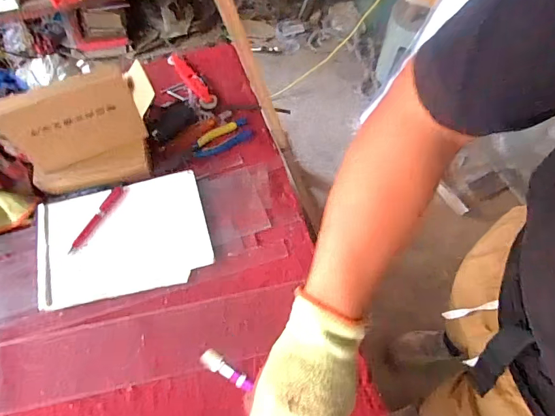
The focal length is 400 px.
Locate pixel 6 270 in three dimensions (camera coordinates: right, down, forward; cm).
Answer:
(-42.6, 9.9, 62.4)

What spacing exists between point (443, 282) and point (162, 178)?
1.051 metres

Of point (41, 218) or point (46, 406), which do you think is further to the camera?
point (41, 218)

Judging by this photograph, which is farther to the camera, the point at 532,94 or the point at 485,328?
the point at 485,328

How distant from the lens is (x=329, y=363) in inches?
15.94

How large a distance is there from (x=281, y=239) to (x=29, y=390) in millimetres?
411

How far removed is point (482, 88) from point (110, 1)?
7.055 ft

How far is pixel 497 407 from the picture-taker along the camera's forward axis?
0.580 meters

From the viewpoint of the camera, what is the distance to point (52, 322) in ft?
1.912

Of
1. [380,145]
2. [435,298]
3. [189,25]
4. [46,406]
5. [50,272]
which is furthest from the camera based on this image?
[189,25]

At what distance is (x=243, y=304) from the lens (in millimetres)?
594

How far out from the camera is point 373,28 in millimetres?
2101

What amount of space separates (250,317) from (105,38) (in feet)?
6.716

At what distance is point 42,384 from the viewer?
1.798ft

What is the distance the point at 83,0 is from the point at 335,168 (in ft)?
4.467

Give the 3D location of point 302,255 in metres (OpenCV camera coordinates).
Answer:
(0.040, 0.076, 0.628)

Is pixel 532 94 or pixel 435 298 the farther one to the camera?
pixel 435 298

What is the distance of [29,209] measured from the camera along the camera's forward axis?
666mm

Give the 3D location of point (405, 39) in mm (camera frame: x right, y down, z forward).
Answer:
(582, -766, 1802)

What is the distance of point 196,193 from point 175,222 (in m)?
0.061

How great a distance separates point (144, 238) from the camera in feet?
2.094

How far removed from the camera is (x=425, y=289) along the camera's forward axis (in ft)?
4.434

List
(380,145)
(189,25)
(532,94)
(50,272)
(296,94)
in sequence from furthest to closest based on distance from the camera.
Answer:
(189,25)
(296,94)
(50,272)
(380,145)
(532,94)
